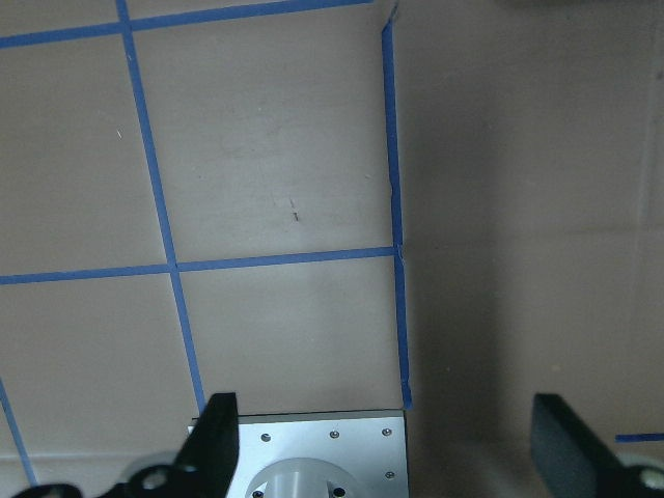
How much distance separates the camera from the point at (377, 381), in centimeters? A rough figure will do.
56 centimeters
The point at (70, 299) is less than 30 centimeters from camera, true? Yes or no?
No
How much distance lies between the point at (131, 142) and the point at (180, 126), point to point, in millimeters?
54 millimeters
